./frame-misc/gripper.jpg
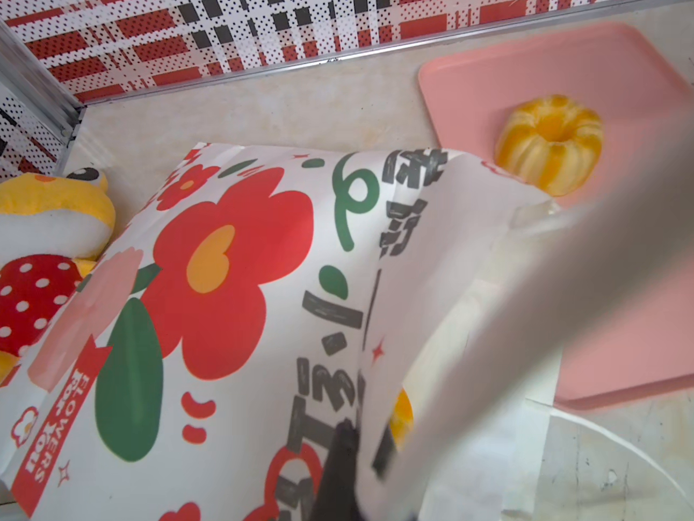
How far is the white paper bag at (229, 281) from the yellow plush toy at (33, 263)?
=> 26.8 centimetres
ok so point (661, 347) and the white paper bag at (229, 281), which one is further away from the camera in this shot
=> point (661, 347)
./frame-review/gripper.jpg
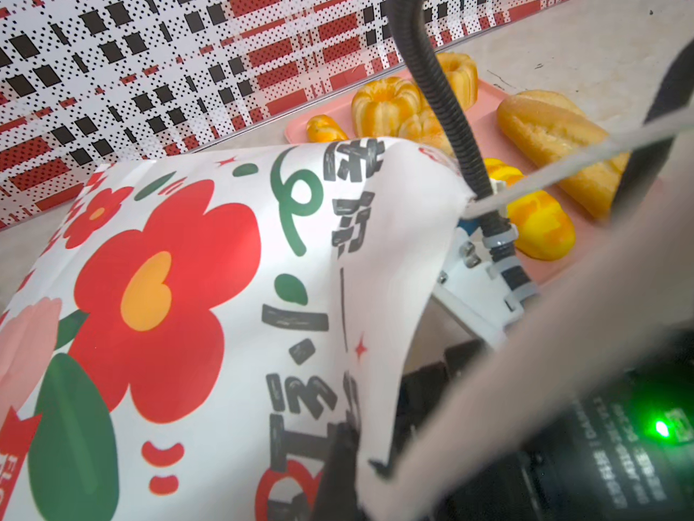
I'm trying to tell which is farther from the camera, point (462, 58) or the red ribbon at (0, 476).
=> point (462, 58)
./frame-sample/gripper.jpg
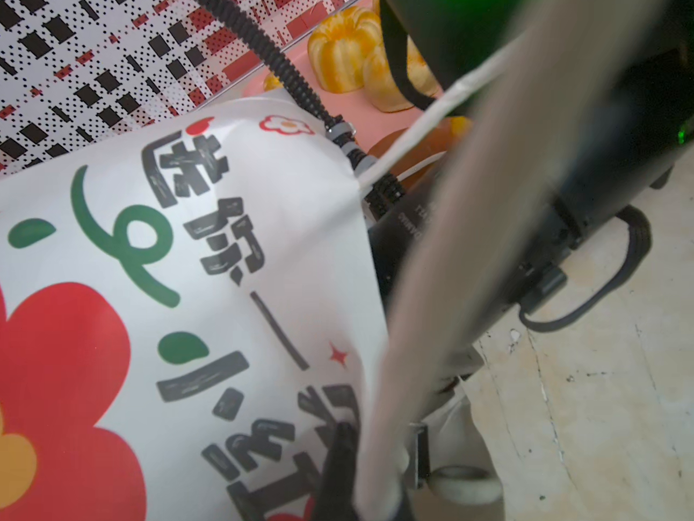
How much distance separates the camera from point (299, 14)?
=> 53.0 centimetres
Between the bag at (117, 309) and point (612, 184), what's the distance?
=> 15.6 centimetres
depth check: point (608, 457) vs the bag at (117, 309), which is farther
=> point (608, 457)
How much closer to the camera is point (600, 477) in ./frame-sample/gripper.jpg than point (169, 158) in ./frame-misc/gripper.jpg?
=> 24.8 centimetres
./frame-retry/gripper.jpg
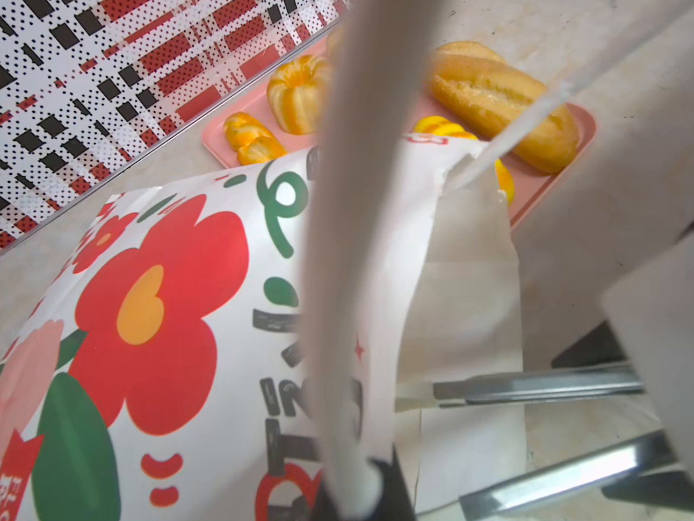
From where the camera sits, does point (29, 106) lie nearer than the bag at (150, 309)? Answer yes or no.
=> no
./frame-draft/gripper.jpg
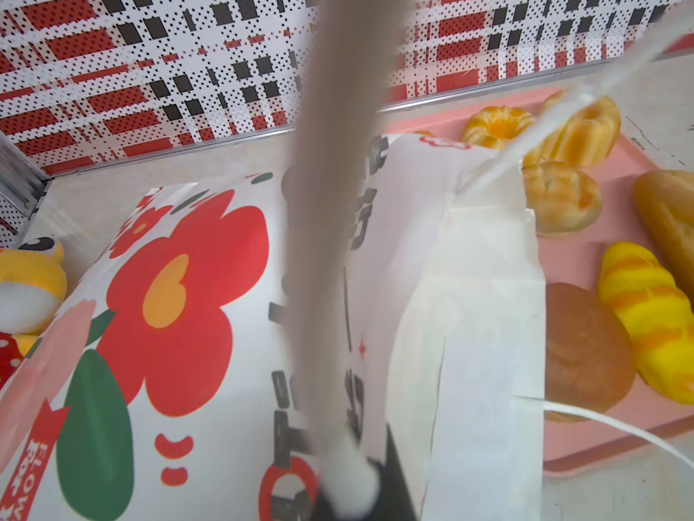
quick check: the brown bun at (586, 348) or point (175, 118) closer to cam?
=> the brown bun at (586, 348)
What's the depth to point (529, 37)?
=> 50.7 centimetres
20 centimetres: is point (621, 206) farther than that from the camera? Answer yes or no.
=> yes
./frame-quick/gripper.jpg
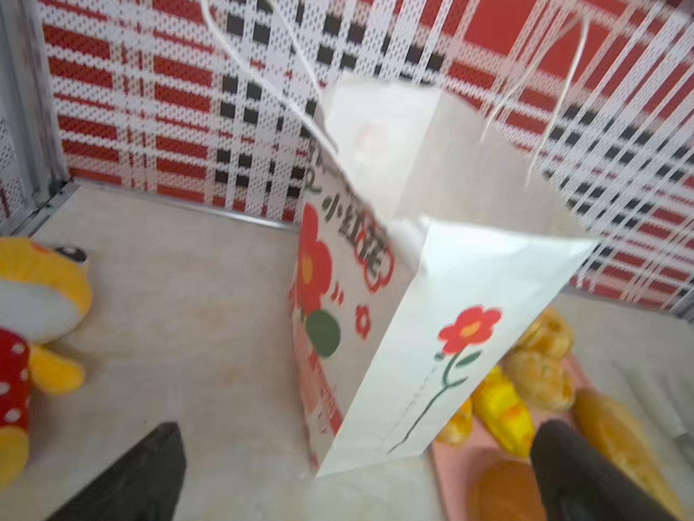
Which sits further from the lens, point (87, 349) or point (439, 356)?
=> point (87, 349)
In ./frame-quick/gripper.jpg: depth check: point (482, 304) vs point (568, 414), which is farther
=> point (568, 414)
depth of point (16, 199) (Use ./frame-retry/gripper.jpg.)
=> 47.8 centimetres
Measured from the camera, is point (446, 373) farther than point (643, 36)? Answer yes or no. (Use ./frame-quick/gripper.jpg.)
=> no
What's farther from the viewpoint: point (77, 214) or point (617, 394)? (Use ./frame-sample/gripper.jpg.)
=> point (617, 394)
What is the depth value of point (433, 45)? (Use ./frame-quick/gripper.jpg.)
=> 44.5 centimetres
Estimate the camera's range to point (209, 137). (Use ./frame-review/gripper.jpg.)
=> 58.0 centimetres
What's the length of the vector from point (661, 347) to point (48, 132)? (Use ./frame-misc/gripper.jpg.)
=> 73.5 centimetres
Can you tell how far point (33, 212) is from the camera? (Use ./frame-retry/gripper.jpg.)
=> 49.6 centimetres
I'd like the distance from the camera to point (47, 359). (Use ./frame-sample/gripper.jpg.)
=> 11.9 centimetres
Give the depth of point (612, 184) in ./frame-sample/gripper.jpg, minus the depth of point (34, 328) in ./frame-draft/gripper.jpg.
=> -22.5 centimetres
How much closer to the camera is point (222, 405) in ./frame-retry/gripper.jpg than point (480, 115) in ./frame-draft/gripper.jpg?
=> 27.7 centimetres
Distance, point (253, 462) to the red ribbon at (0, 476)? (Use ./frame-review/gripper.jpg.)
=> 9.0 centimetres
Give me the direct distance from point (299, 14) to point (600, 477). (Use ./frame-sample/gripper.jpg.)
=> 60.2 centimetres
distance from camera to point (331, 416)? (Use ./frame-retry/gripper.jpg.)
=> 6.8 centimetres
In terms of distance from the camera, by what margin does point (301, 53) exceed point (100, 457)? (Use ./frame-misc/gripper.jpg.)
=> 37.2 centimetres
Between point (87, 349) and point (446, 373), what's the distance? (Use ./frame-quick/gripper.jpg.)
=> 32.8 centimetres
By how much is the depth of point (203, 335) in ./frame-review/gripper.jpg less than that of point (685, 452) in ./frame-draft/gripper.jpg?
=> 11.0 centimetres
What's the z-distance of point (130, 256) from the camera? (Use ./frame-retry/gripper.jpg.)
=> 15.6 centimetres
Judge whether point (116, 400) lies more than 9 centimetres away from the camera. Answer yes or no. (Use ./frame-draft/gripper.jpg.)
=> yes
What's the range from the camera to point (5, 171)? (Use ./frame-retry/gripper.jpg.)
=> 45.6 centimetres
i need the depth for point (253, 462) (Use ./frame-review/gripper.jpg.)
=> 11.6 centimetres
